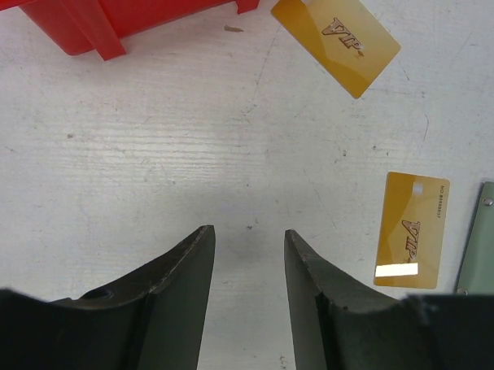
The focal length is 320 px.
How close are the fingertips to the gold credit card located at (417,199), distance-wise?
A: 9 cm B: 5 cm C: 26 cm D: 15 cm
D

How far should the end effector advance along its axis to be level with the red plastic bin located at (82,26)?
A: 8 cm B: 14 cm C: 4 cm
A

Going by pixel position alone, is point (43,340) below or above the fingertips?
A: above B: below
B

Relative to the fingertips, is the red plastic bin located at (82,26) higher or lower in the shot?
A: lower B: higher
B

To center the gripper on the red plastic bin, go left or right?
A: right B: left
B

